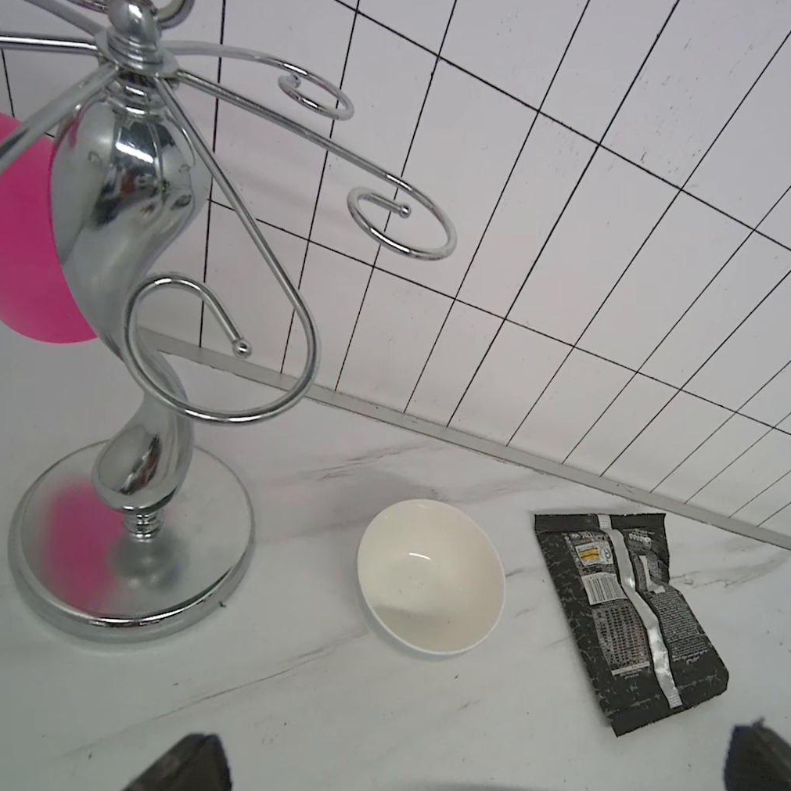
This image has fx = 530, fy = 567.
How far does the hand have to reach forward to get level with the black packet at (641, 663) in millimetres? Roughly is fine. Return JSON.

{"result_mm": 293}

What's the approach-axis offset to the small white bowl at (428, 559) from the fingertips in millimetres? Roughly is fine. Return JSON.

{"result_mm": 297}

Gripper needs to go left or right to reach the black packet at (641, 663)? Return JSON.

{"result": "right"}

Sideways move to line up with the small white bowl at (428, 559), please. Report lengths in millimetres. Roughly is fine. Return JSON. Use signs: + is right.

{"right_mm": -29}

